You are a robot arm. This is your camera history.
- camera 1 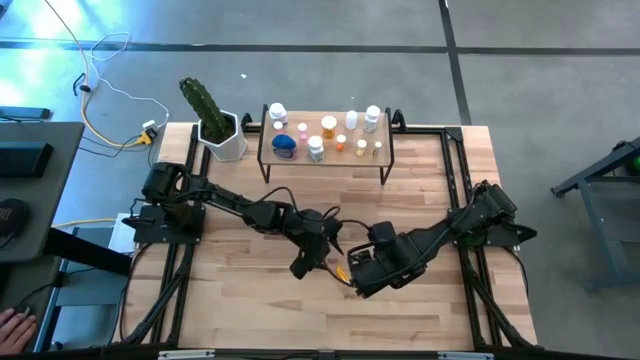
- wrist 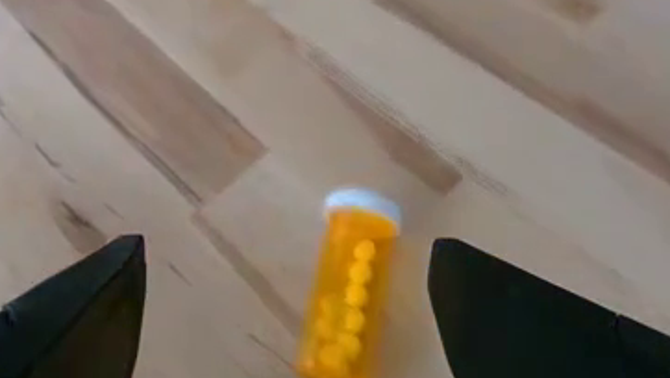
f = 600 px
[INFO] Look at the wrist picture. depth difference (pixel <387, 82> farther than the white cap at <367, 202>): 55 mm
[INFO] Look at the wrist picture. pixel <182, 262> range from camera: 228 mm
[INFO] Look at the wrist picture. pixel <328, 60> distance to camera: 271 mm
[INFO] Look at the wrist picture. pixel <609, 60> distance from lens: 255 mm
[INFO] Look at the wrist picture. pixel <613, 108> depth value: 244 mm
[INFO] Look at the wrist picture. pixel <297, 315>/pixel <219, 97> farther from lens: pixel <219, 97>
